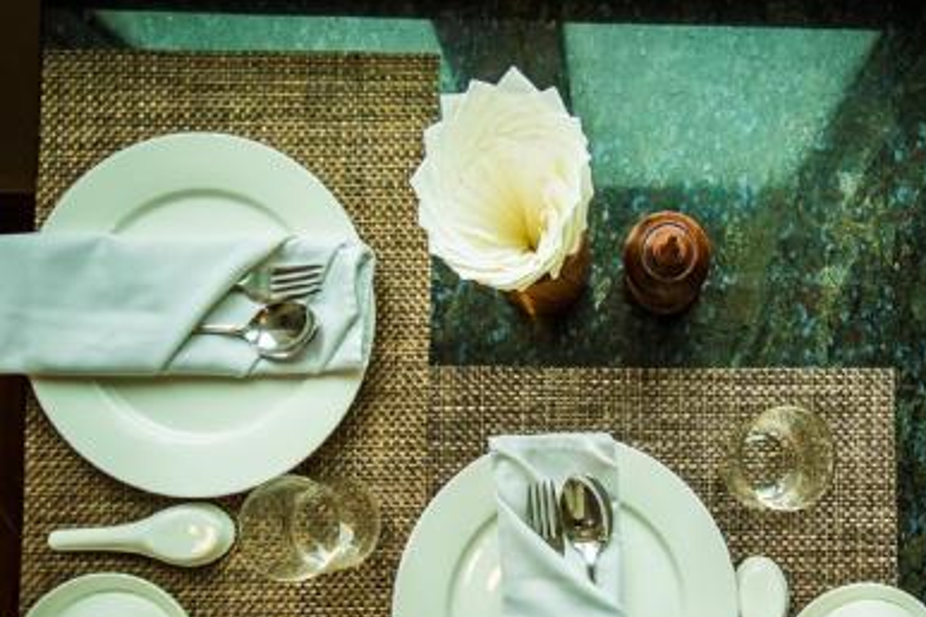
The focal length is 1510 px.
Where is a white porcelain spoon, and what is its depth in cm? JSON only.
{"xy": [159, 536], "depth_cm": 106.9}
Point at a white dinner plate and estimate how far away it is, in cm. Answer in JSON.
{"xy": [197, 410], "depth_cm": 108.2}
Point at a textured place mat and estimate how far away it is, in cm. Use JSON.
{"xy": [391, 405], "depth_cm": 109.8}
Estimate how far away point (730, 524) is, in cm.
109.8
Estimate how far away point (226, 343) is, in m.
1.078
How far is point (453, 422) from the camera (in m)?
1.099
